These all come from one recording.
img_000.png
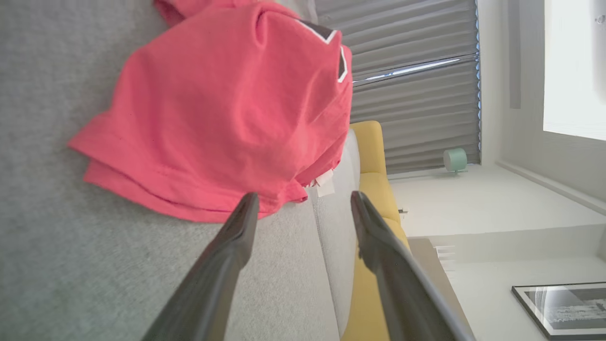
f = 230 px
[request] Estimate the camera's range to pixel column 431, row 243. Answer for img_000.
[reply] 1883 millimeters
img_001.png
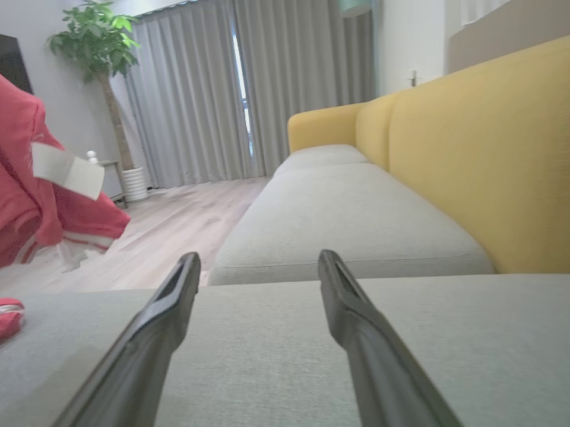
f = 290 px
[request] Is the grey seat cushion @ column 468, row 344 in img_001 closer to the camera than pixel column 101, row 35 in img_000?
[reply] No
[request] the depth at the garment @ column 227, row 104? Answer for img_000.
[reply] 121 millimeters
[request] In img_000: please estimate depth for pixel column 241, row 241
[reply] 77 millimeters
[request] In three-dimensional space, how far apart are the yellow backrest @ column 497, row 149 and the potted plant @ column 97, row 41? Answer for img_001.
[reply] 3328 millimeters
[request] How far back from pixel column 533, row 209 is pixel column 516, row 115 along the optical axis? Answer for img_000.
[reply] 841 millimeters
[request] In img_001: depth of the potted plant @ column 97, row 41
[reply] 2647 millimeters
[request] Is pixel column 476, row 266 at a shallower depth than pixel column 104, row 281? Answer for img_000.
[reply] No
